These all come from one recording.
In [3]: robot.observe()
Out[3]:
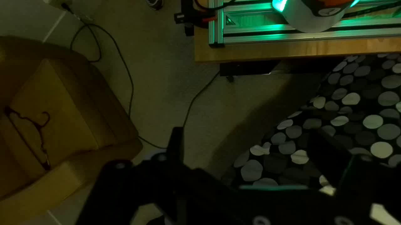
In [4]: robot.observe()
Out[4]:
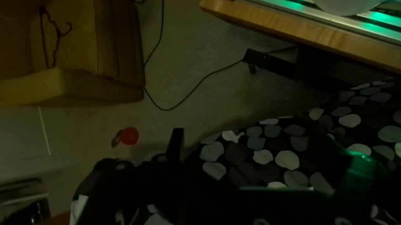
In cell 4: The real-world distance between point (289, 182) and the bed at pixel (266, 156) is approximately 0.1 meters.
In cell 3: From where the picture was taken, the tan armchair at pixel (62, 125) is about 1.2 meters away.
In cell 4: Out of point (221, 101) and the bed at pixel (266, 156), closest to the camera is the bed at pixel (266, 156).
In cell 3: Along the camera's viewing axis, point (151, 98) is 1.5 meters out.
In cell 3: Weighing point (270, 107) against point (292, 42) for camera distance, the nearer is point (292, 42).
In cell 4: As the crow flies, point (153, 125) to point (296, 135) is 1.1 meters.
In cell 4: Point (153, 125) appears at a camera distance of 1.5 meters.
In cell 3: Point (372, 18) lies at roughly 0.5 meters from the camera.
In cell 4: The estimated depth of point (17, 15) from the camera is 1.3 meters.
